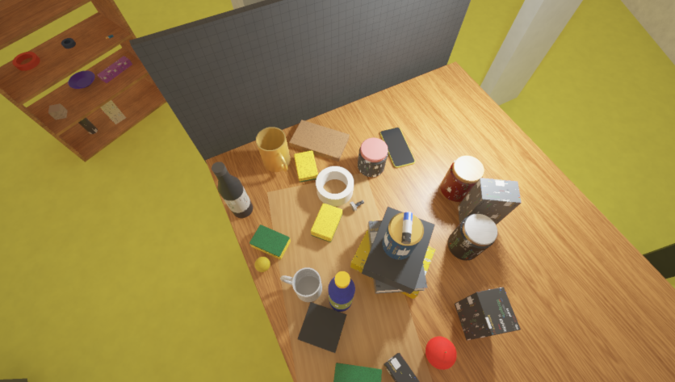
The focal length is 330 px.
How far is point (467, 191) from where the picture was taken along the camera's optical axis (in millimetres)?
925

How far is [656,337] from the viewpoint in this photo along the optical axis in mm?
816

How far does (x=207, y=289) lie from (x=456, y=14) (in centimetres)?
160.5

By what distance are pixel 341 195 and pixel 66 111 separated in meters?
1.82

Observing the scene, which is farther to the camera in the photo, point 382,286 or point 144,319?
point 144,319

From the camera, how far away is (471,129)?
3.652 feet

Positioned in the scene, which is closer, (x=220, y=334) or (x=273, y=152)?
(x=273, y=152)

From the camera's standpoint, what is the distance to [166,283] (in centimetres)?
166.8

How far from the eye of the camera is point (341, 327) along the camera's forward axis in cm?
79.6

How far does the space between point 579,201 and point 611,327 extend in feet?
1.16

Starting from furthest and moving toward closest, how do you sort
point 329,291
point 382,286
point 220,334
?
point 220,334
point 382,286
point 329,291

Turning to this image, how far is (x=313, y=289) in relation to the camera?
33.95 inches

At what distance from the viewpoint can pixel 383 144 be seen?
964 millimetres

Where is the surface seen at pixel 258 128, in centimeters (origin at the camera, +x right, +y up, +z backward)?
(-26.4, 21.1, -111.5)

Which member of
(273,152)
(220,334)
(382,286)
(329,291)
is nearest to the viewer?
(329,291)

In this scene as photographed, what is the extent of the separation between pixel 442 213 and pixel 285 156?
19.35 inches

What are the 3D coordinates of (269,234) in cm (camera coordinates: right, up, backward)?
(-18.5, -11.9, -90.4)

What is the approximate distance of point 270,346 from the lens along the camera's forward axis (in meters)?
1.54

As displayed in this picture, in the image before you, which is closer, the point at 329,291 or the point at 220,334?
the point at 329,291

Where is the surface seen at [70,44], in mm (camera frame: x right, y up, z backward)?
(-1385, 763, -1731)

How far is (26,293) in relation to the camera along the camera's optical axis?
164.1cm

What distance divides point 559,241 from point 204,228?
1.60 meters

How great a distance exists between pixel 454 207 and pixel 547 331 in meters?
0.38
